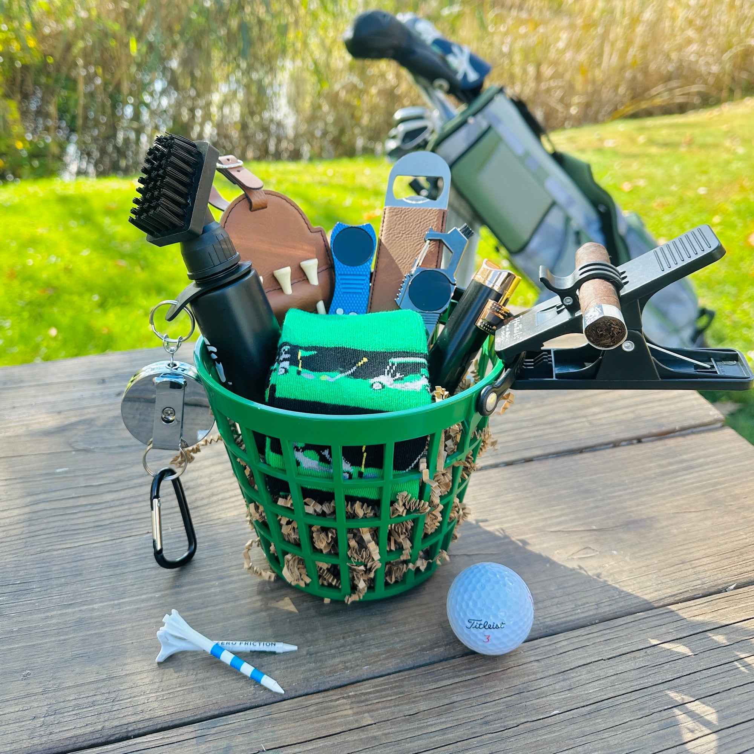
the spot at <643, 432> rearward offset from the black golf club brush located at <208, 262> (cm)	18.6
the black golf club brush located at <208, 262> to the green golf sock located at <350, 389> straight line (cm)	10.0
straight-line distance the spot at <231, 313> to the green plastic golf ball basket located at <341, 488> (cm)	11.2
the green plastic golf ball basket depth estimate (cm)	48.2
